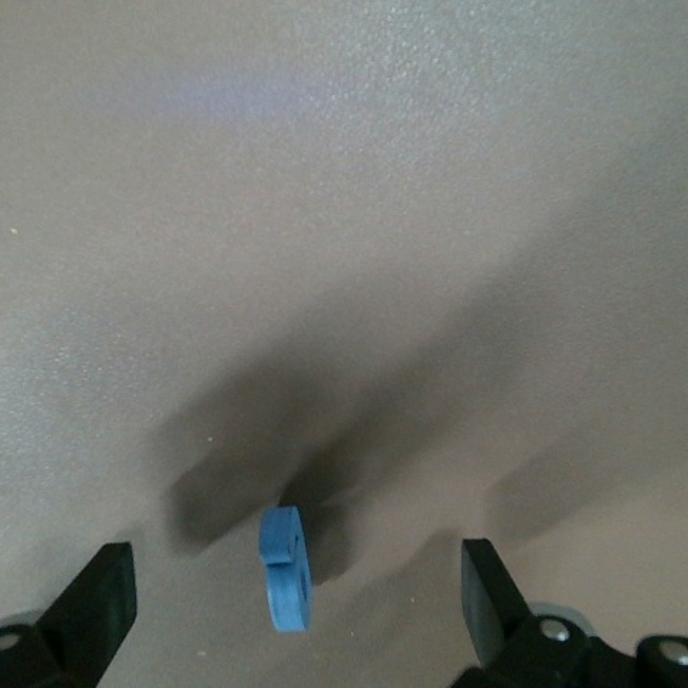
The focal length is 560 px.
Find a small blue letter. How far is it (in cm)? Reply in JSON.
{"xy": [287, 568], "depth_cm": 13.9}
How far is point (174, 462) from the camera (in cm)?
15.6
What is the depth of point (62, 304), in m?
0.146
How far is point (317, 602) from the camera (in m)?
0.166
